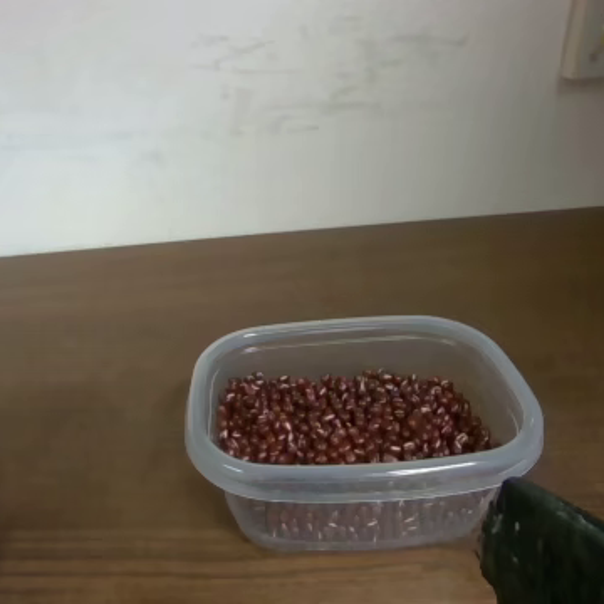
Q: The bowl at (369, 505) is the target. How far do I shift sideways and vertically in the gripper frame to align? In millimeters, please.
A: The gripper should go 58 mm right and 107 mm down.
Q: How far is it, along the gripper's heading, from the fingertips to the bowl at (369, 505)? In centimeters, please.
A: Looks like 10.6 cm.
